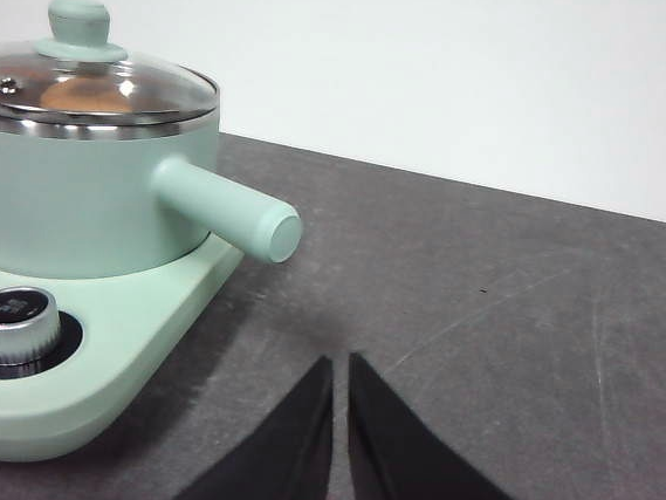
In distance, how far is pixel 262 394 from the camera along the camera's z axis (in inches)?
12.22

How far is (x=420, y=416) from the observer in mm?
315

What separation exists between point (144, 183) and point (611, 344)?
0.364 meters

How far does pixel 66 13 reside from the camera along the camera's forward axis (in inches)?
11.16

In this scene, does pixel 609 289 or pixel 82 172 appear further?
pixel 609 289

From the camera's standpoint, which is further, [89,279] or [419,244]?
[419,244]

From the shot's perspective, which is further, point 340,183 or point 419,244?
point 340,183

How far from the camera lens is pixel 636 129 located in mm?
654

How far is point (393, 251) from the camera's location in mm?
501

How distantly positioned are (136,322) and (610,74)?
2.030 feet

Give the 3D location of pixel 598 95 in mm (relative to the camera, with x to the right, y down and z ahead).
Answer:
(325, -189, 645)

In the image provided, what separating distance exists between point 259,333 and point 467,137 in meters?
0.454

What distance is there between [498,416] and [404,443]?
270mm

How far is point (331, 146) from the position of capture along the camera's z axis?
2.394 feet

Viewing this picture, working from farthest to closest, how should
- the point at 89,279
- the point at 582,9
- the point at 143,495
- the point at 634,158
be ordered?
the point at 634,158 → the point at 582,9 → the point at 89,279 → the point at 143,495

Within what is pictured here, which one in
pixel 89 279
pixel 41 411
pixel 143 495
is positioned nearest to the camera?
pixel 41 411

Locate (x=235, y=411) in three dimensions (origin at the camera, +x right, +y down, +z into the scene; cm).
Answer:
(-5.4, 9.0, 29.6)

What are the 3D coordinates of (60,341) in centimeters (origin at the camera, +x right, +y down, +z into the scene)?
(-12.3, 4.1, 24.2)

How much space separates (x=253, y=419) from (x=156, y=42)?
23.15 inches

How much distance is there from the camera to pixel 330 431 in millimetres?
110

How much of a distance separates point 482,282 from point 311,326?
0.180m

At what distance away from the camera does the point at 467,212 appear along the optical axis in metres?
0.617

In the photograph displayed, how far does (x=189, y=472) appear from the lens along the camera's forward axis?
25.8 centimetres
